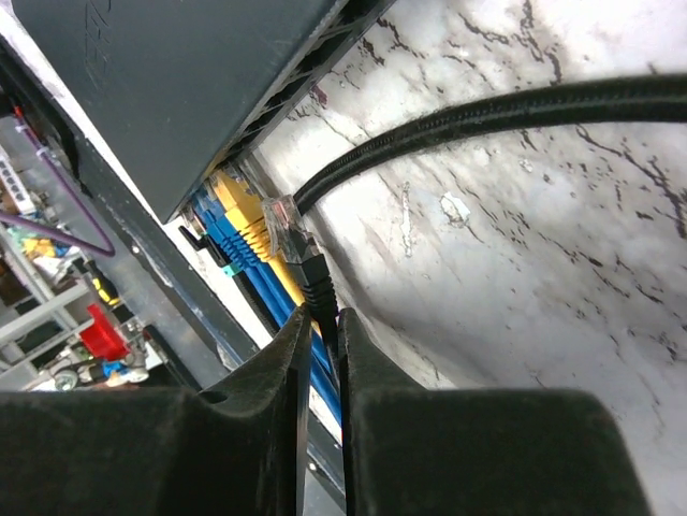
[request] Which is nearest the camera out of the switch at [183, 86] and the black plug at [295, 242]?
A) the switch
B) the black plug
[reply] A
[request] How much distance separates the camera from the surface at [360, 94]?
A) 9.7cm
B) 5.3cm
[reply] A
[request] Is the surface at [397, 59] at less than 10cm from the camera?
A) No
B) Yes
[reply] B
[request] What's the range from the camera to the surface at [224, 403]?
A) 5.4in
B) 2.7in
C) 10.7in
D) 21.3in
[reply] B
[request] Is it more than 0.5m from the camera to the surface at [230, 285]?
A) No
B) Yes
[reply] A
